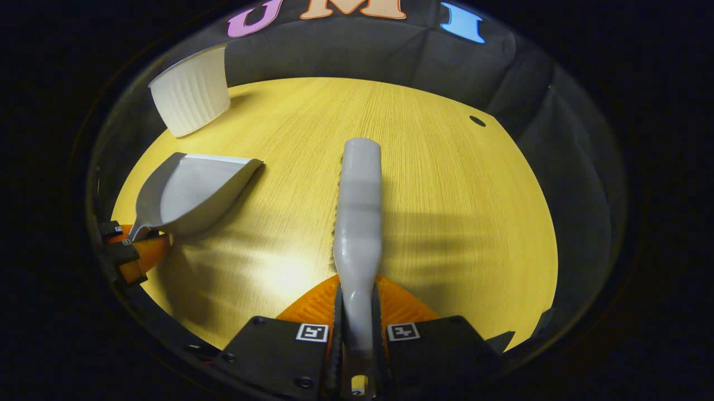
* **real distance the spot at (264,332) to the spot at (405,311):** 76 mm.
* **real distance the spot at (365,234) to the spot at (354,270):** 26 mm.
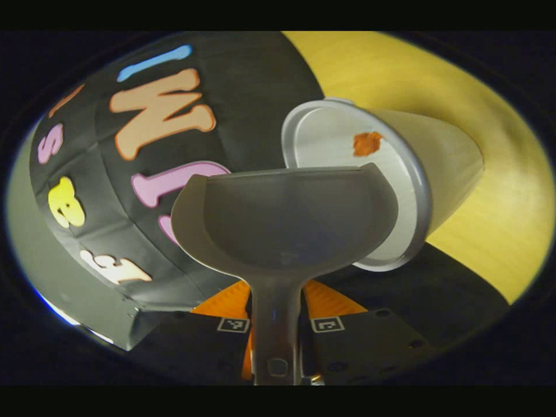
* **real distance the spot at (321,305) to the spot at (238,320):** 46 mm.
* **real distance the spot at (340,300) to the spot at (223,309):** 67 mm.
